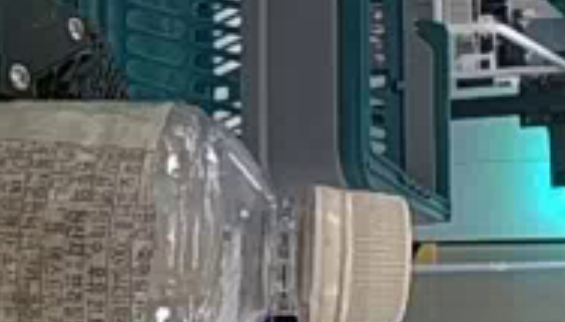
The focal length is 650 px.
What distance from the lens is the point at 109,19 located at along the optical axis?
0.342 m

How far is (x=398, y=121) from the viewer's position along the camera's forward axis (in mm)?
580

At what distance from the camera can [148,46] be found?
0.347m

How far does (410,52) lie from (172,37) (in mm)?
294

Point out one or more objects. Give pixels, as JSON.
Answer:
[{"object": "clear bottle", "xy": [211, 248]}]

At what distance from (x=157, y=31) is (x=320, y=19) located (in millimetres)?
94

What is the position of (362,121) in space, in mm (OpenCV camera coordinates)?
(36, -17, 290)

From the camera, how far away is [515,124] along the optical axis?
2.237 m

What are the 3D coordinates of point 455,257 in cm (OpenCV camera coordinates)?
(61.1, 33.8, 223.4)

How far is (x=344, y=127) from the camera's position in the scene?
0.953ft

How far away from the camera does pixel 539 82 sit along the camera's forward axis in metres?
1.486

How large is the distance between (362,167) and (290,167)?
32 mm

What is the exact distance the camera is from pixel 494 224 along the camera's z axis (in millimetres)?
2210

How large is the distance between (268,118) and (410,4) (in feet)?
1.109

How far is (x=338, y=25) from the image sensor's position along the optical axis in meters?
0.297
